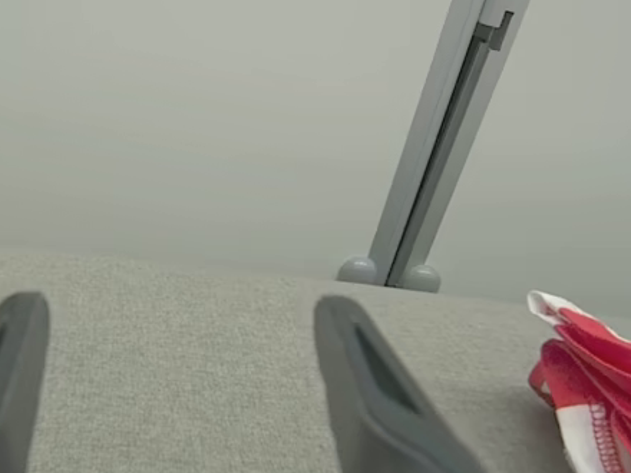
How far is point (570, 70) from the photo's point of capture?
699 mm

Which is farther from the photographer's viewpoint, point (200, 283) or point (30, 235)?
point (30, 235)

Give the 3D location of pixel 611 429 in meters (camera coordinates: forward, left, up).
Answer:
(0.267, -0.105, -0.069)

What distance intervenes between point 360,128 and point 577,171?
228mm

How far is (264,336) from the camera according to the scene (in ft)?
1.165

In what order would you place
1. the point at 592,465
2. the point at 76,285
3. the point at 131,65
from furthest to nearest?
the point at 131,65 → the point at 76,285 → the point at 592,465

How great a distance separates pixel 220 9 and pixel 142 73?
8.9cm

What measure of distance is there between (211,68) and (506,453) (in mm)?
445

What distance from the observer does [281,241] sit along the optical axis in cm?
72.9

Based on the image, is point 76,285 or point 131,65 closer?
point 76,285

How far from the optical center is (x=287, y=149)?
2.246 feet

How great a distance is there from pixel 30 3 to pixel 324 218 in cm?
34.3

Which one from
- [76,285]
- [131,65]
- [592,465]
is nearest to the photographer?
[592,465]

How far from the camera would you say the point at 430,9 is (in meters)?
0.649

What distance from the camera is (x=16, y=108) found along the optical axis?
61.9 centimetres

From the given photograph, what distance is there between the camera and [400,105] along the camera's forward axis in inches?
26.96

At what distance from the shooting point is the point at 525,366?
384 millimetres

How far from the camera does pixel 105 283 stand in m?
0.374

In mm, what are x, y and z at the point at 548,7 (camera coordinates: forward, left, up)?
(669, -205, 204)

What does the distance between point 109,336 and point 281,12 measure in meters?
0.395

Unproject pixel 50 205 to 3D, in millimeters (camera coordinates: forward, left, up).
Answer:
(668, 260, 32)

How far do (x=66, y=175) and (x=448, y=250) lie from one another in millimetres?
400
